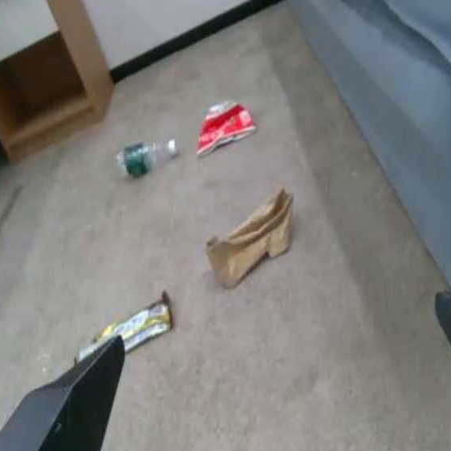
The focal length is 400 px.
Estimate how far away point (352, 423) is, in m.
0.498
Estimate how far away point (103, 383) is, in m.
0.109
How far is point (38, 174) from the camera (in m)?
1.402
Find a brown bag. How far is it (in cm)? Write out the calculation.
Position in the image: (262, 236)
Opposite edges: (213, 269), (290, 214)
Apparent span = sqrt((290 - 213)^2 + (269 - 214)^2) = 95 px
Actual span ≈ 16.3 cm
Distance = focal length * actual span / apparent span = 400 * 16.3 / 95 = 68.6 cm
